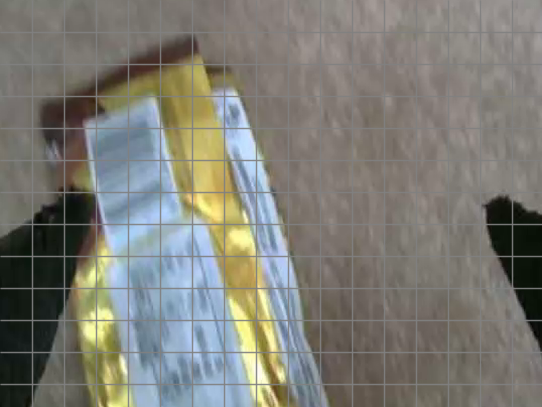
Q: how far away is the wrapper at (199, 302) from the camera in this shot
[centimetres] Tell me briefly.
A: 15 cm.
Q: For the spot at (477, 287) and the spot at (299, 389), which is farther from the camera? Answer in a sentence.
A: My answer is the spot at (477, 287).
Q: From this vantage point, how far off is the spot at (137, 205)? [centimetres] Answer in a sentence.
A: The depth is 16 cm.
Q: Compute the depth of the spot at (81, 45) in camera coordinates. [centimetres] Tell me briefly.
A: 19 cm.
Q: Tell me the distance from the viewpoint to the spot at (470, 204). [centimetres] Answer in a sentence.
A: I'd estimate 20 cm.
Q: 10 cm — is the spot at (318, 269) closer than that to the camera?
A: No.
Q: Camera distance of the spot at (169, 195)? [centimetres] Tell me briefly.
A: Somewhere near 16 cm.
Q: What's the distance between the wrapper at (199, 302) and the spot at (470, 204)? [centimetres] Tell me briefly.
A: Around 11 cm.
